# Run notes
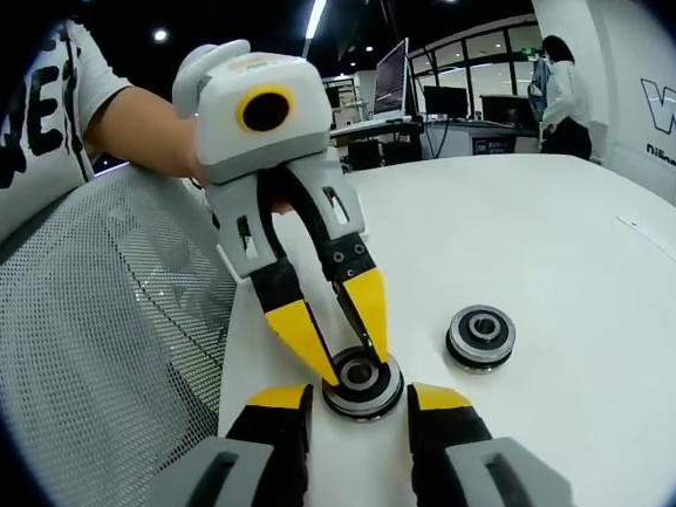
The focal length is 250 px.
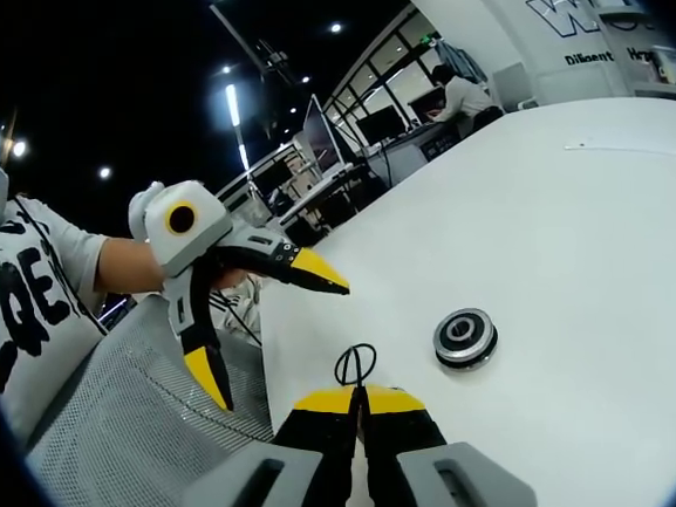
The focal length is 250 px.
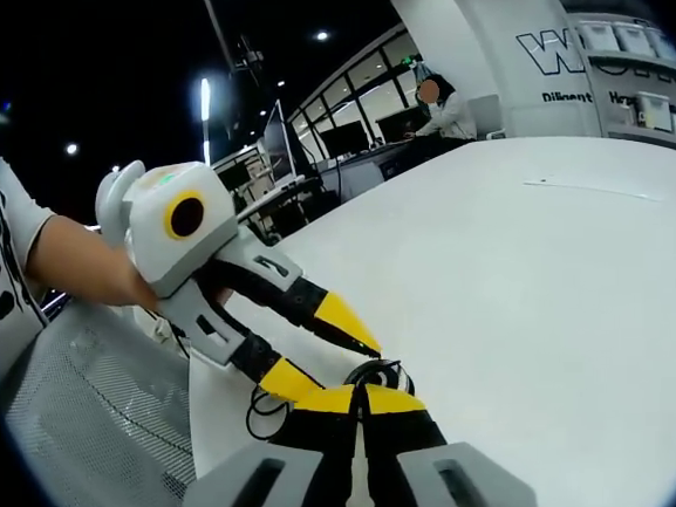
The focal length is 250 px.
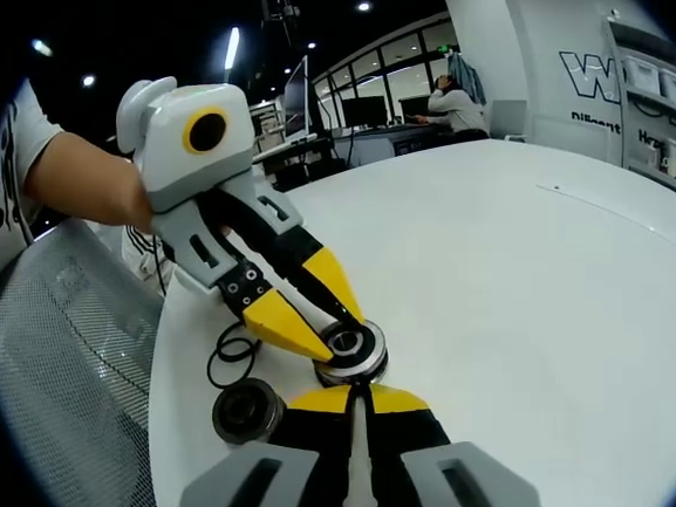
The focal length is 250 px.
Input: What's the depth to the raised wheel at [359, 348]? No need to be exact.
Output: ~12cm
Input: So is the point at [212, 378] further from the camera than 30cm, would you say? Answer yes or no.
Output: No
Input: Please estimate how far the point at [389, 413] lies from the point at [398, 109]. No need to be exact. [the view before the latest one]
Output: ~388cm
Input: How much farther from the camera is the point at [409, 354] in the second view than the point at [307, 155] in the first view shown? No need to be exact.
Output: 3cm
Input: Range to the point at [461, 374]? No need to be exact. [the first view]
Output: ~12cm
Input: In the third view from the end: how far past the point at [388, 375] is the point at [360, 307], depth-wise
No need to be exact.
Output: ~10cm
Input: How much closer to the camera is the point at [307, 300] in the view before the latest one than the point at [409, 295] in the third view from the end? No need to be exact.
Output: 9cm
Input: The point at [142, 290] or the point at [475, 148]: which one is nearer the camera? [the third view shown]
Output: The point at [142, 290]
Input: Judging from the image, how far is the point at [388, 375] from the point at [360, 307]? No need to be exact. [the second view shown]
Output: ~11cm
